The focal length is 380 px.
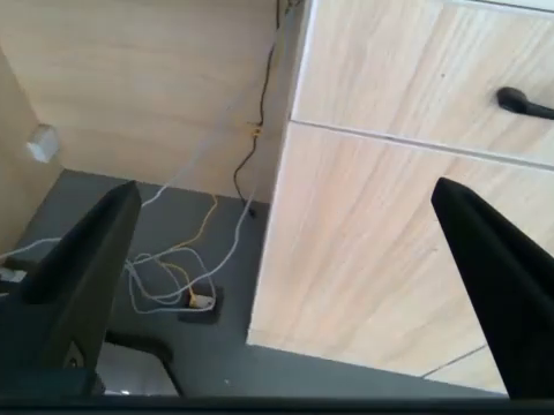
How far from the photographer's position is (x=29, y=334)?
0.215 ft

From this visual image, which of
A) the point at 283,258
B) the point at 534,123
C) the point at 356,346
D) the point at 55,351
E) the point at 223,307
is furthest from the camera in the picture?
the point at 223,307

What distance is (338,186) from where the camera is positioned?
1.344ft

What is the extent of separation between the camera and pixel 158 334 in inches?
39.44

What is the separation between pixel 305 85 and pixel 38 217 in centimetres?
112.1

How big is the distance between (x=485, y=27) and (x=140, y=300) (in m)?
1.010

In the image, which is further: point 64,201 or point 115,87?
point 64,201

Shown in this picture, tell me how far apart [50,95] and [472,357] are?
46.89 inches

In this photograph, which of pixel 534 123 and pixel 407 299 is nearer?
pixel 534 123

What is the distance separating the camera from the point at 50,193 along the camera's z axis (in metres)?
1.182

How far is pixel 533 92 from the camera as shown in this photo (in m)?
0.296

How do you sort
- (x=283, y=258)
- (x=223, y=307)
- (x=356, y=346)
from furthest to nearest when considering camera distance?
(x=223, y=307), (x=356, y=346), (x=283, y=258)

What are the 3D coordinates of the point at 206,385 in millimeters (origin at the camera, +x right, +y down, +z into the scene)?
(-177, 443, 947)

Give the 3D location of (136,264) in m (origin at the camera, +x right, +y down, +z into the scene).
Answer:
(-0.405, 0.165, 1.095)

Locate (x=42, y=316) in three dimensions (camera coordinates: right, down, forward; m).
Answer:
(-0.044, 0.020, 0.070)

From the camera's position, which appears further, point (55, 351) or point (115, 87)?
point (115, 87)

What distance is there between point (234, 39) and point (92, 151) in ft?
2.043

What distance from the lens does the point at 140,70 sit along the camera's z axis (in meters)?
0.900

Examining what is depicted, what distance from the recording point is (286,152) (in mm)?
381

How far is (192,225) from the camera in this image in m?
1.171

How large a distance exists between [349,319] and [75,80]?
867 mm

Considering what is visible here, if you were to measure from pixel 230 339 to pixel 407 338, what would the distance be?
46.6cm

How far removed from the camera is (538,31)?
0.260m
